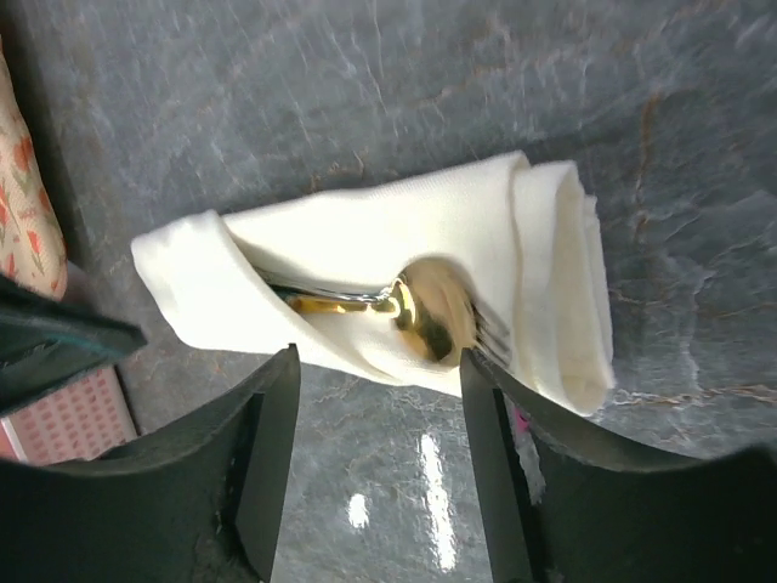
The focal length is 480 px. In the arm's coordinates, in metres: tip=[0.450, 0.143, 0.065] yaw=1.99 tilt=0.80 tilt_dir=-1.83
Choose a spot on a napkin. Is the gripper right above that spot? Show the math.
Napkin: at (514, 224)
Spot straight below the gripper: (433, 324)
Error right in the image ≈ 0.028 m
Error up in the image ≈ 0.042 m
Image right, in the arm's axes = (cos(yaw), sin(yaw)) = (cos(1.99), sin(1.99)) = (-0.407, 0.913)
Image up, in the arm's axes = (-sin(yaw), cos(yaw)) = (-0.913, -0.407)
Move = error right × image right + error up × image up = 0.028 × (-0.407, 0.913) + 0.042 × (-0.913, -0.407) = (-0.050, 0.008) m
Goal = tip + move = (0.450, 0.143) + (-0.050, 0.008) = (0.400, 0.151) m
Length of the move = √((-0.050)² + 0.008²) = 0.051 m
Lined up (within 0.02 m)? 0.051 ≥ 0.02, so no
